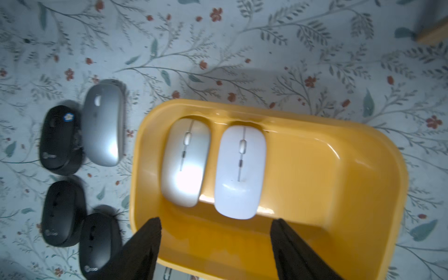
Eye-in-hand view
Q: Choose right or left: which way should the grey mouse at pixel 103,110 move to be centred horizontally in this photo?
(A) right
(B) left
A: (A) right
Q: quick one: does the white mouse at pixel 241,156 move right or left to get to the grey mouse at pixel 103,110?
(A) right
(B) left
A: (B) left
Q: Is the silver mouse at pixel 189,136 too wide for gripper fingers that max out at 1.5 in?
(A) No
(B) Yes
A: (B) Yes
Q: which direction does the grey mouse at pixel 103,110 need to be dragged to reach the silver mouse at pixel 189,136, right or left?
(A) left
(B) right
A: (B) right
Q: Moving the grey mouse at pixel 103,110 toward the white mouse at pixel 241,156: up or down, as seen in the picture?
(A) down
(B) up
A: (A) down
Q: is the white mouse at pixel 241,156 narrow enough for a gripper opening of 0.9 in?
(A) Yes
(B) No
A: (B) No
